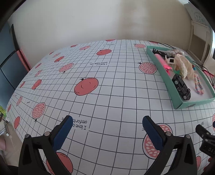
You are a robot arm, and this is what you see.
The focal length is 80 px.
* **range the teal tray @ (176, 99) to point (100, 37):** 63 cm
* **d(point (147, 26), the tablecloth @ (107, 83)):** 55 cm
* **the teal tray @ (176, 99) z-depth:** 14 cm
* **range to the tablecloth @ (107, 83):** 22 cm
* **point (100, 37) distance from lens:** 54 cm
